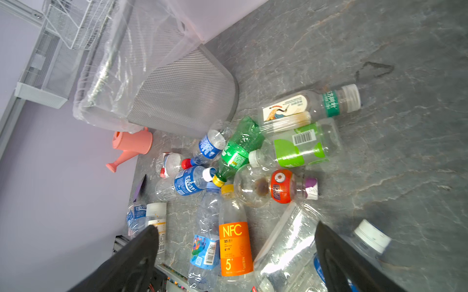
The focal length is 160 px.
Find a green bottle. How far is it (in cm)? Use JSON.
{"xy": [246, 141], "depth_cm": 34.0}
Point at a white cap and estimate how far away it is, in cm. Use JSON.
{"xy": [371, 235], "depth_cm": 19.7}
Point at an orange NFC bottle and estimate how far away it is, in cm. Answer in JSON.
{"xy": [234, 240], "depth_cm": 29.8}
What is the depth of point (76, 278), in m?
0.609
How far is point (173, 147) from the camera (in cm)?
60.0
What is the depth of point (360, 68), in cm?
28.5
